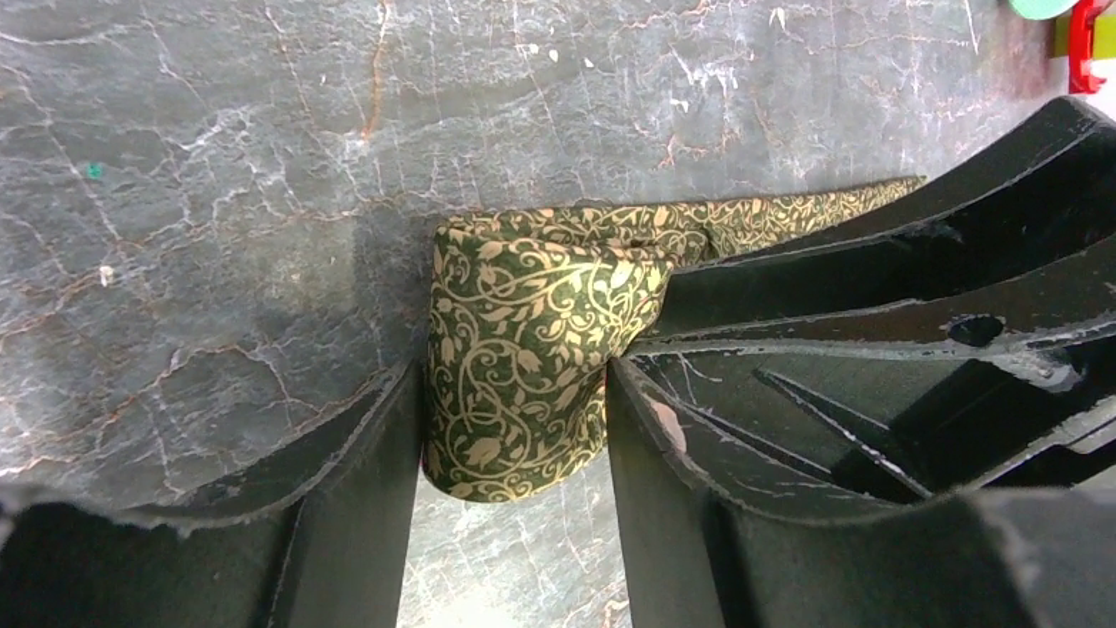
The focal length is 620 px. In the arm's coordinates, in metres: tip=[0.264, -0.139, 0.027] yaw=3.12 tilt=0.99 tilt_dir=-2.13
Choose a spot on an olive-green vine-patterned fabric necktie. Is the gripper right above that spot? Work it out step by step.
Olive-green vine-patterned fabric necktie: pixel (550, 273)
Going straight down, the gripper lands at: (512, 372)
Error right in the picture ~ -0.009 m, ignoring height (the point only appears right of the landing spot because of the viewpoint)
Error up in the picture ~ 0.025 m
Picture right, in the arm's axes = (cos(yaw), sin(yaw)) = (cos(3.12), sin(3.12)) = (-1.000, 0.022)
Picture up, in the arm's axes = (-sin(yaw), cos(yaw)) = (-0.022, -1.000)
Move = error right * picture right + error up * picture up = -0.009 * (-1.000, 0.022) + 0.025 * (-0.022, -1.000) = (0.008, -0.025) m
New position = tip + move = (0.264, -0.139) + (0.008, -0.025) = (0.272, -0.164) m
Length of the move = sqrt(0.008**2 + (-0.025)**2) = 0.026 m
Lined up (within 0.02 m)? 0.026 >= 0.02, so no
